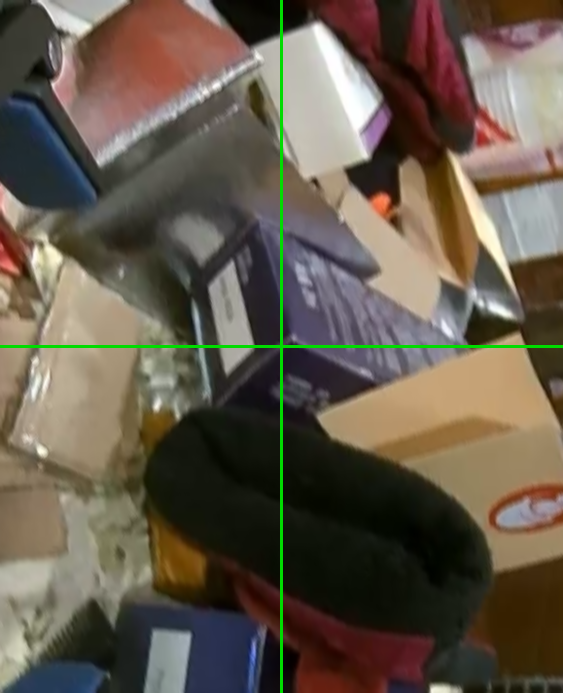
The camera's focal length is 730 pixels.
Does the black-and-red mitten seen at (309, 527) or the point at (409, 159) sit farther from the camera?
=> the point at (409, 159)
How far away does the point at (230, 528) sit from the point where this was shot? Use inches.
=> 8.0 in
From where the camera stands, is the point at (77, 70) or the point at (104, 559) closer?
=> the point at (77, 70)
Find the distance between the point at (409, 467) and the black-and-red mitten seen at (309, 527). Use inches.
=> 1.8 in
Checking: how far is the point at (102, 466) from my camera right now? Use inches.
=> 9.2 in
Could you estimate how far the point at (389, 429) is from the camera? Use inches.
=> 9.5 in
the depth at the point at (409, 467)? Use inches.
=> 9.0 in
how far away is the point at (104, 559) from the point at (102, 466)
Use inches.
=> 1.4 in
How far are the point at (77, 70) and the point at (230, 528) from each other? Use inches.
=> 5.6 in
